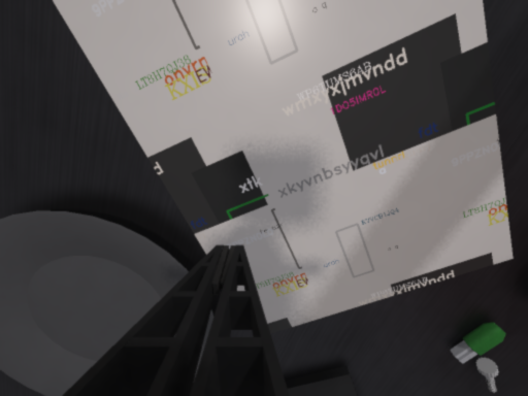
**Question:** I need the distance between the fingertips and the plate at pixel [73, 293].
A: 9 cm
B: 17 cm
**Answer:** B: 17 cm

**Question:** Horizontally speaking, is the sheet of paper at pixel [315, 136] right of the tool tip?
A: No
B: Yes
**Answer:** B: Yes

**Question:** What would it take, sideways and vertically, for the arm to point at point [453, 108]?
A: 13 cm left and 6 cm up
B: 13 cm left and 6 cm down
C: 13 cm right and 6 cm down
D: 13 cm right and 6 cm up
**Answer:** D: 13 cm right and 6 cm up

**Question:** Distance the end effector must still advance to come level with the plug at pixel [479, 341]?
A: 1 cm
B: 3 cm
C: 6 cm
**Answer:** C: 6 cm

